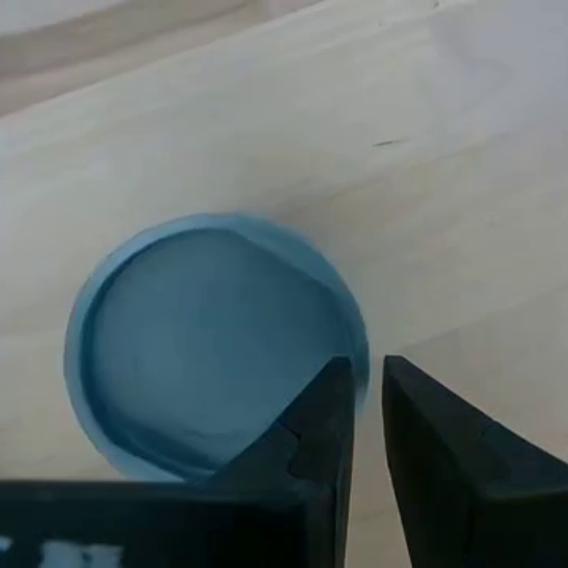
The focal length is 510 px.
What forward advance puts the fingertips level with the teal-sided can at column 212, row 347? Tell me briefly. 0.7in forward.
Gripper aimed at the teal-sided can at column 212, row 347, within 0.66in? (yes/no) no
